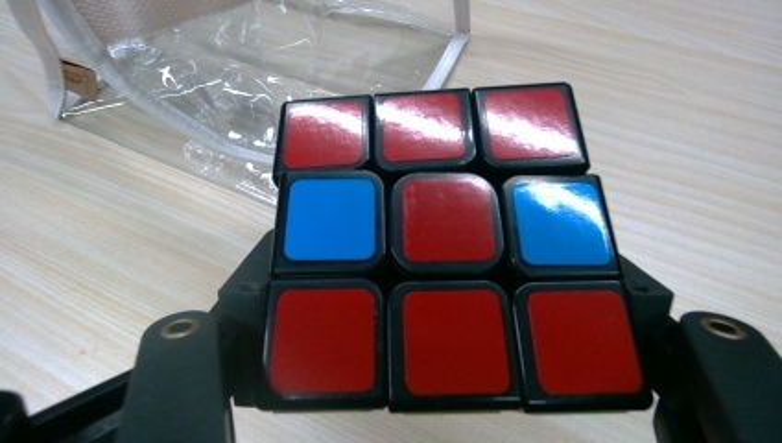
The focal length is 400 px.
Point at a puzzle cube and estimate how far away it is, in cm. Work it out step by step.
Pixel: (449, 250)
Endpoints: (274, 249), (617, 246)
Apparent size = sqrt((617 - 274)**2 + (249 - 246)**2) = 343 px
Actual size ~ 6.4 cm
Distance = focal length * actual size / apparent size = 400 * 6.4 / 343 = 7.5 cm
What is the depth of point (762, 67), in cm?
28.2
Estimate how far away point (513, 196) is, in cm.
7.8
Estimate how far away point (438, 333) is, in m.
0.066
